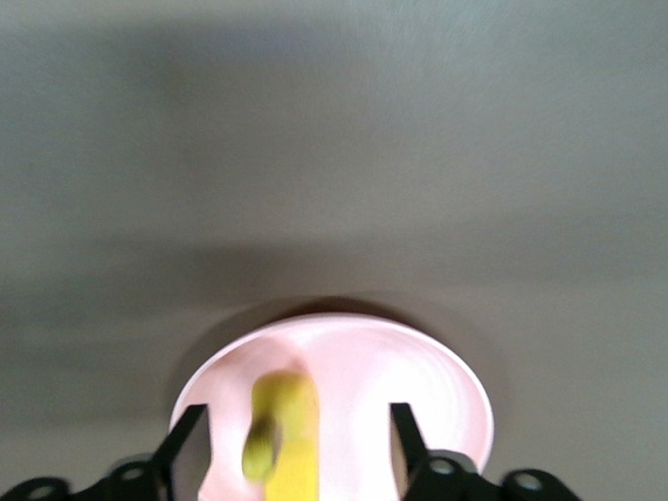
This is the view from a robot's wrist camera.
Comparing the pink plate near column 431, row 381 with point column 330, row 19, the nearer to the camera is point column 330, row 19.
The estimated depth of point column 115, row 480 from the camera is 0.108 metres.
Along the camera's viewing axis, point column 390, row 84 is 0.206 metres out.
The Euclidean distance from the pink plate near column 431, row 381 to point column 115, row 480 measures 0.192 metres.
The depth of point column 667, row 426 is 0.304 metres.
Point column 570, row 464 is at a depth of 0.317 metres.
